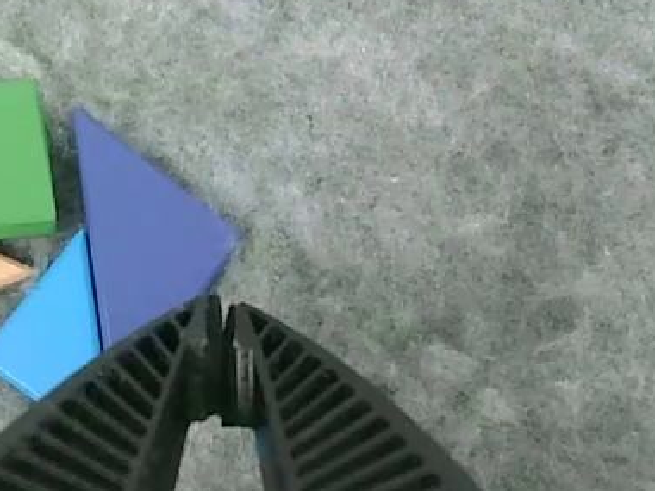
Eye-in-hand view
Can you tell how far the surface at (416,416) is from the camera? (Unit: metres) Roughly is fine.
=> About 0.18m
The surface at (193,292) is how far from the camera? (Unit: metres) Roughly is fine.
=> About 0.17m
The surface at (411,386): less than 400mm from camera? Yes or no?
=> Yes
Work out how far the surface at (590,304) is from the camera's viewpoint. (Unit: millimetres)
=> About 199mm
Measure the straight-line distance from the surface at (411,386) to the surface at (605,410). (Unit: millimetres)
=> About 49mm
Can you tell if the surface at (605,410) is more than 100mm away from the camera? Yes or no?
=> Yes
